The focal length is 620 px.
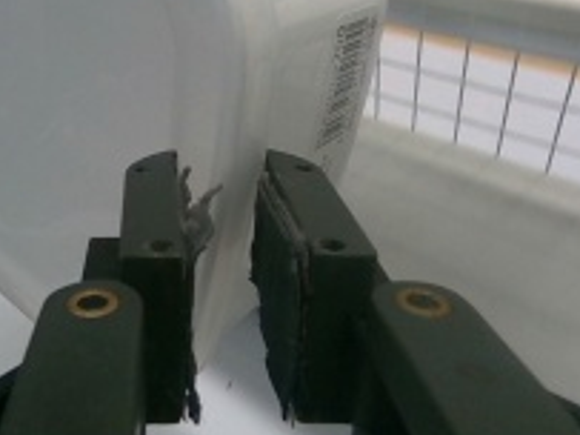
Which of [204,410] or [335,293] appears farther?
[204,410]

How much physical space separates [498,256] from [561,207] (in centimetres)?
4.8

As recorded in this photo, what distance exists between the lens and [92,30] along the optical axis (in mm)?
112

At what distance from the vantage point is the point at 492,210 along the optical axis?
35.4cm

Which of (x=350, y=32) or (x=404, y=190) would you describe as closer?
(x=350, y=32)

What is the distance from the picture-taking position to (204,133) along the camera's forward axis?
9.9cm

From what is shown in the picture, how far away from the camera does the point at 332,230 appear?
0.266ft

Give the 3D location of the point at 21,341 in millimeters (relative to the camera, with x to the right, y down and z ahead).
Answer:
(-150, 71, 332)

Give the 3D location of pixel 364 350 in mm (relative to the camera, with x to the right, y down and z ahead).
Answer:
(8, 15, 77)

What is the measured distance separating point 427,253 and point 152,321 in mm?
277

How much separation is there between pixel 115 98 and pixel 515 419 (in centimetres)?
9.0

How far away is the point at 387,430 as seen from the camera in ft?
0.239

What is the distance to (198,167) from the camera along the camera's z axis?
0.103 m

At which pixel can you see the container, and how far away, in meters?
(78,41), 0.118 meters

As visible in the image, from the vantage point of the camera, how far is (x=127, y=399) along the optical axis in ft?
0.172

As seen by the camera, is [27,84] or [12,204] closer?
[27,84]

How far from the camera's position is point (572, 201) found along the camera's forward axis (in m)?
0.356

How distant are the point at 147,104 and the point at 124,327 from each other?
0.060m
